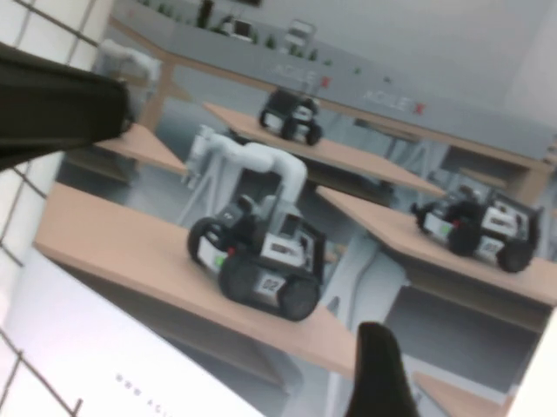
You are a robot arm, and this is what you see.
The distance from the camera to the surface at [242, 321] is 0.165 m.
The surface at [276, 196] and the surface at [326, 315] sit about 0.039 m from each other.
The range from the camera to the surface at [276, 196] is 0.159 m.
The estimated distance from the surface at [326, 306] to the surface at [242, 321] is 0.027 m.
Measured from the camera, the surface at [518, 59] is 0.161 m away.
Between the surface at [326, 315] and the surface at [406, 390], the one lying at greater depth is the surface at [326, 315].
